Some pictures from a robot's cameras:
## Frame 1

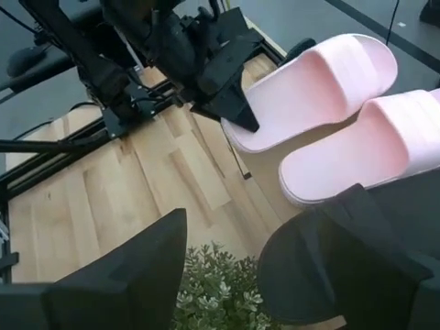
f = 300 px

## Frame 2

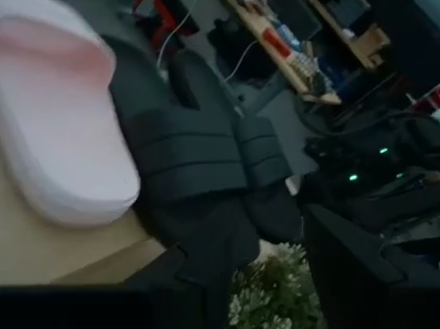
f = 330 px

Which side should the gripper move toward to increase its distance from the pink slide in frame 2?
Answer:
right
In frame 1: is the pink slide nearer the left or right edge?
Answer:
right
